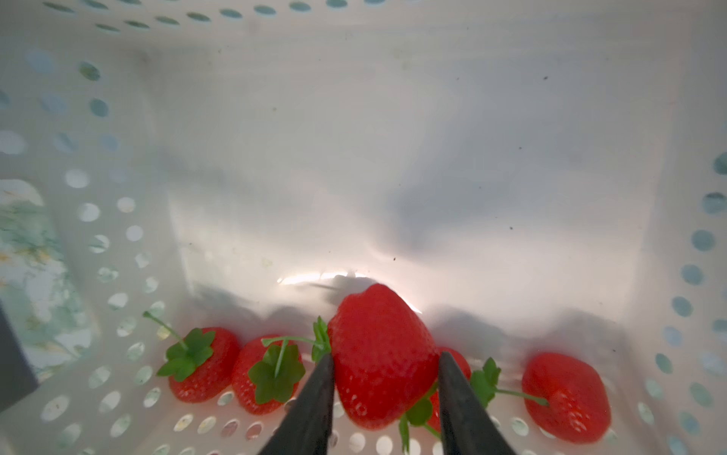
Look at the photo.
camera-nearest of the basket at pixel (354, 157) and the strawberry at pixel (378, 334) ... The strawberry
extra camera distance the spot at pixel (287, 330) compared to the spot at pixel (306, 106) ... 36 mm
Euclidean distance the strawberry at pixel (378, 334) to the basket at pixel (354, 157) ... 81 mm
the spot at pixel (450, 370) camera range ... 72 mm
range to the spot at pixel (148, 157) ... 140 mm
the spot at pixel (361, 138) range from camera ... 128 mm
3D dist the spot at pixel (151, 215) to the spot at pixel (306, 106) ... 108 mm
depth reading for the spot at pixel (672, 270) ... 111 mm
